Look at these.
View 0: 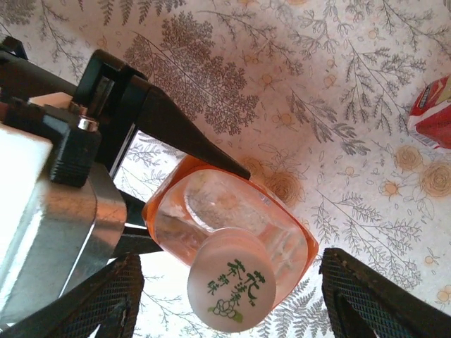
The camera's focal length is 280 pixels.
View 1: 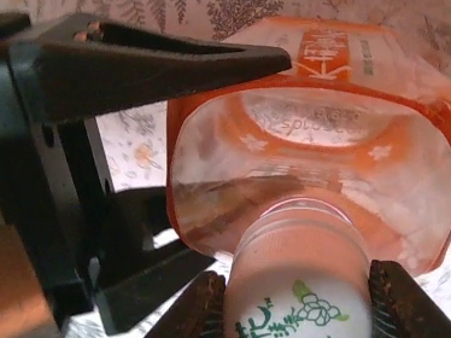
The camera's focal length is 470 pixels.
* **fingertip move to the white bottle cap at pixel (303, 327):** Right: 0.001 metres, down: 0.000 metres, back: 0.009 metres
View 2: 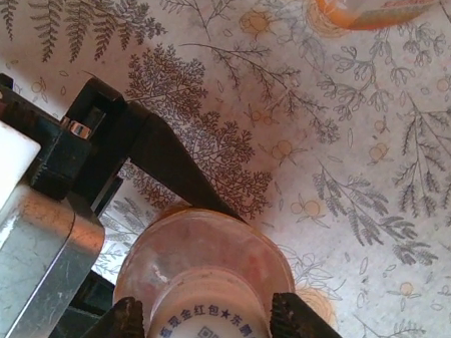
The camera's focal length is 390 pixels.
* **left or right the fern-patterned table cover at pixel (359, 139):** Right
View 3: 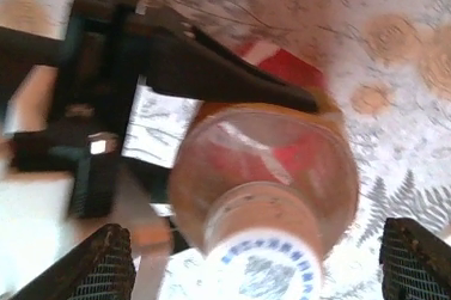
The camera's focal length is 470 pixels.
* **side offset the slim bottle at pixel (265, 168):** Right: 0.003 metres
